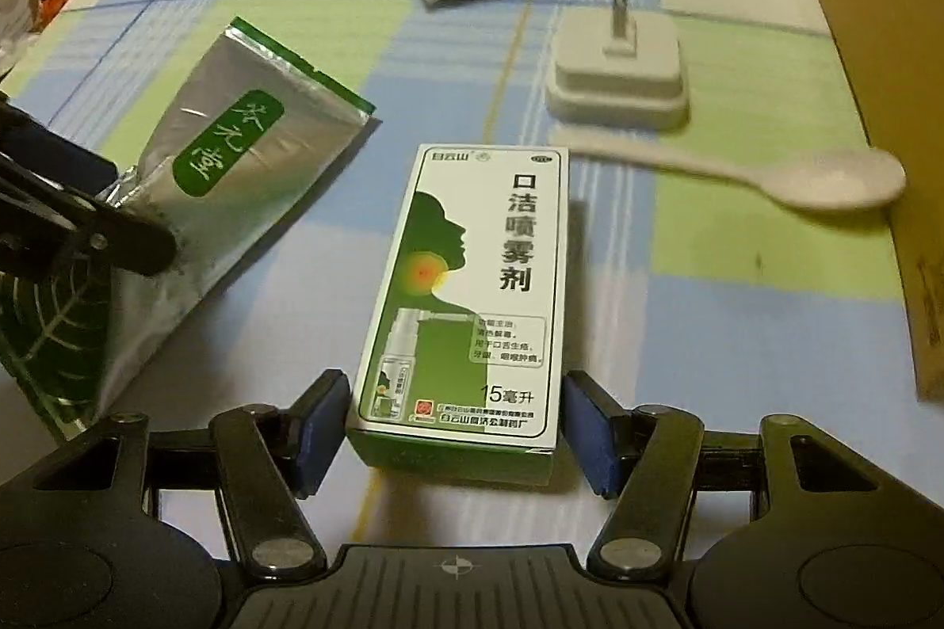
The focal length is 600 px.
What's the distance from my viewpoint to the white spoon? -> 20.0 centimeters
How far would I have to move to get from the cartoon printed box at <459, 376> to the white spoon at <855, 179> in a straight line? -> 18.3 centimeters
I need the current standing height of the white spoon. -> 2.4 centimeters
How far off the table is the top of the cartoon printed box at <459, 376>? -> 6.1 centimeters
